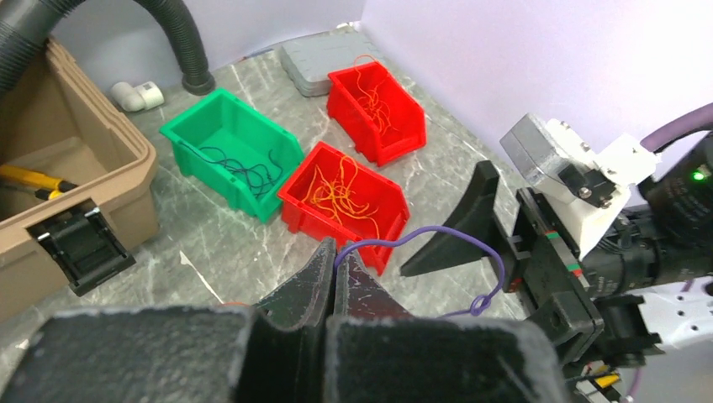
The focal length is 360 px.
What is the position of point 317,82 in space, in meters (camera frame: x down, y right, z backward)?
(-0.223, -0.070, -0.667)

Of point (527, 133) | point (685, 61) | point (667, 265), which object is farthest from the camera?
point (685, 61)

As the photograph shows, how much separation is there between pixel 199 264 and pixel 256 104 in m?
0.312

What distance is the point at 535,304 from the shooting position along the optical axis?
9.77 inches

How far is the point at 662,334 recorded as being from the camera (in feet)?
1.400

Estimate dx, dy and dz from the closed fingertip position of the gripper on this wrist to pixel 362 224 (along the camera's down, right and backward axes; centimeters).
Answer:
(1.5, 1.7, -42.2)

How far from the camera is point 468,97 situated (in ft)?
2.585

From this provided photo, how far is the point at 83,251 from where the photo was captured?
0.331 metres

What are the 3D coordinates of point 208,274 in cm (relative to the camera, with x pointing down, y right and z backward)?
(9.3, -19.5, -47.9)

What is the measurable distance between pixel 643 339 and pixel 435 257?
33.5cm

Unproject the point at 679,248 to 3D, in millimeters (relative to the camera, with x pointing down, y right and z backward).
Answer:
(28, 202, -224)

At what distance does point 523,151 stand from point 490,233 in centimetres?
11.0

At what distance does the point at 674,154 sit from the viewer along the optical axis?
1.919ft

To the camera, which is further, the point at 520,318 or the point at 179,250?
the point at 520,318

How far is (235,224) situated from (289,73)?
338 mm

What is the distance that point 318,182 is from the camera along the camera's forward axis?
573mm

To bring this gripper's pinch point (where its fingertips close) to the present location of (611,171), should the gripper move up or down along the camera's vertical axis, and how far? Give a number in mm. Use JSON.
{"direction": "up", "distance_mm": 33}

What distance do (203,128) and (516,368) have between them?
23.24 inches

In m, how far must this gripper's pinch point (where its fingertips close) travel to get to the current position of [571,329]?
0.123

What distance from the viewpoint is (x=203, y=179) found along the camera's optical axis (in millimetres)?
529

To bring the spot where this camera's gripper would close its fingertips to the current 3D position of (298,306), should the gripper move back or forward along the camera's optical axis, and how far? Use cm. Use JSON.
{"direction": "back", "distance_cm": 6.9}

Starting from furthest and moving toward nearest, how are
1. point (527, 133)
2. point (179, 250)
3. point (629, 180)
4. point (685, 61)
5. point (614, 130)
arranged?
point (614, 130)
point (685, 61)
point (179, 250)
point (527, 133)
point (629, 180)

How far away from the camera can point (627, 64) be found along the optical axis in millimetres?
569

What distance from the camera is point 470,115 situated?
0.796 metres

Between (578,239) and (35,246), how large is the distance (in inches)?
15.80

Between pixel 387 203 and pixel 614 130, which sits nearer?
pixel 387 203
